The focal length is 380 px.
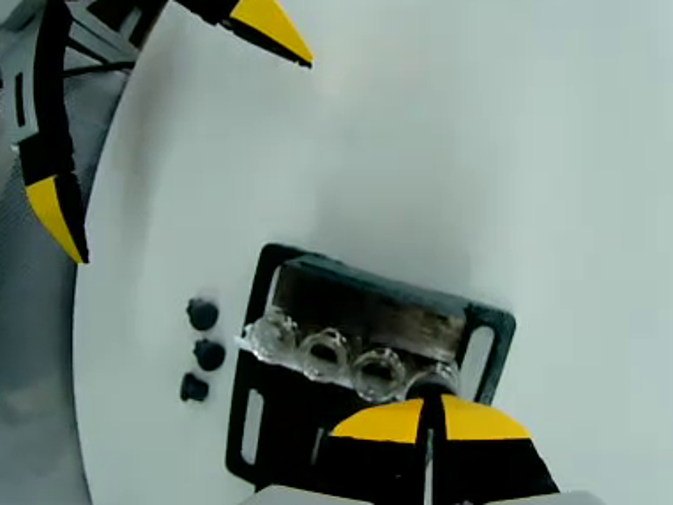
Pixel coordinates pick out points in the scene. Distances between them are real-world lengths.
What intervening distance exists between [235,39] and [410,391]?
23.3cm

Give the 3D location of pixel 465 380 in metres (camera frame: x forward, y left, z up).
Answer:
(0.175, -0.063, -0.067)

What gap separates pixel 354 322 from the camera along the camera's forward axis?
0.492ft

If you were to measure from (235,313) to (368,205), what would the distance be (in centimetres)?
9.8

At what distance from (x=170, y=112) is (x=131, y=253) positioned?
3.91 inches

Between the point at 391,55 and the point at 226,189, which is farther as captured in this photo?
the point at 226,189

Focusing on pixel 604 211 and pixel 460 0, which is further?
pixel 460 0

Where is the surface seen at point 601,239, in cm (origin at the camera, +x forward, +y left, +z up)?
(15.7, -13.5, 0.5)

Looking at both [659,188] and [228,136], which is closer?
[659,188]

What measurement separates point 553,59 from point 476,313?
14.9 cm

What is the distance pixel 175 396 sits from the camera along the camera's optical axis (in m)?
0.226

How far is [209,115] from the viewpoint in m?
0.220

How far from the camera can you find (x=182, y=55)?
9.07 inches

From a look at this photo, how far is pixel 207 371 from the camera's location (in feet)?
0.684

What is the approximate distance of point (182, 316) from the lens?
223 mm

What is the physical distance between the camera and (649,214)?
0.149 m

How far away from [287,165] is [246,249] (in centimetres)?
5.3

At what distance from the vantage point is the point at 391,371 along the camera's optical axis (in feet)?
0.461

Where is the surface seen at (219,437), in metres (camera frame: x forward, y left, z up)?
(0.216, 0.081, -0.119)

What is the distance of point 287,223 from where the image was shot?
0.203 m

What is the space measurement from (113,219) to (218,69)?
0.130 meters
